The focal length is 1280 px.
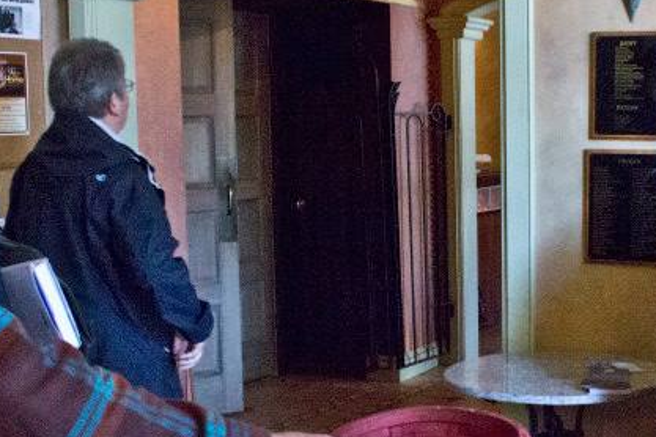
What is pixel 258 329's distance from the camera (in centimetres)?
767

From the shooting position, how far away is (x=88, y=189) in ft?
11.4

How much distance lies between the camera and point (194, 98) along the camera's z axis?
22.2ft

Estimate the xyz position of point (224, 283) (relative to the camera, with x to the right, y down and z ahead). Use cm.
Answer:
(-54, 34, 674)

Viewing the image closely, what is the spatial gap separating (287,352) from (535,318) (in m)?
3.87

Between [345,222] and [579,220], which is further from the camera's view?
[345,222]

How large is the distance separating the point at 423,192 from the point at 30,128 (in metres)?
3.62

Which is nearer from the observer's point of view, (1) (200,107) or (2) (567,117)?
(2) (567,117)

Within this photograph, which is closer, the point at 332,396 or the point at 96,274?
the point at 96,274

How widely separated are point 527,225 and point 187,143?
310 centimetres

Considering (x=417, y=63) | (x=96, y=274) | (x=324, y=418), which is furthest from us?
(x=417, y=63)

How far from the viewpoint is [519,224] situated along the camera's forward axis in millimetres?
4002

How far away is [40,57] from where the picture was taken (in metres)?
4.84

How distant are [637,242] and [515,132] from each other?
51 centimetres

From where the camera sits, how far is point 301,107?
24.9 feet

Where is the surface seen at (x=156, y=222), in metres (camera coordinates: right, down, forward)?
(-0.46, 0.01, 3.52)

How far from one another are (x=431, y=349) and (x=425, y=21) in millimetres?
2058

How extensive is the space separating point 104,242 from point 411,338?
14.3ft

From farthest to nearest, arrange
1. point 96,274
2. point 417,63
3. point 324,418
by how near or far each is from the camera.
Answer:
point 417,63 → point 324,418 → point 96,274

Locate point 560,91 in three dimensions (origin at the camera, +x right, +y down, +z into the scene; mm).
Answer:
(716, -389, 3947)

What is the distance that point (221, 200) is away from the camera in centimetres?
684

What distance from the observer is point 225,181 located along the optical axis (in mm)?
6877

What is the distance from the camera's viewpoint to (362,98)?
24.5 ft
